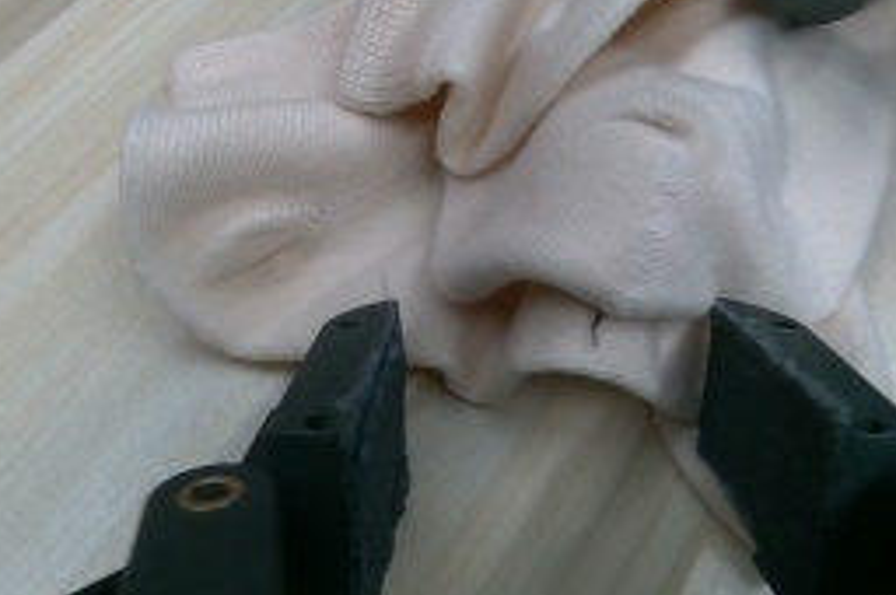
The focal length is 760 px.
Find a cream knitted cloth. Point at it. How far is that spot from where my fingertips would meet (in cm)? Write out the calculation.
Where the fingertips would meet: at (554, 365), depth ≈ 11.4 cm
Cream knitted cloth: at (537, 148), depth ≈ 8.4 cm
Forward = object depth − fingertip depth = 8.4 − 11.4 = -3.0 cm
Right of the fingertips ≈ -0.4 cm
Down from the fingertips ≈ -2.6 cm
Total distance = √(forward² + right² + down²) = √((-3.0)² + (-0.4)² + (-2.6)²) = 4.0 cm
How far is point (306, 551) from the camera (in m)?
0.07
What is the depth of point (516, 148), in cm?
9.0
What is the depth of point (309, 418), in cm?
7.0
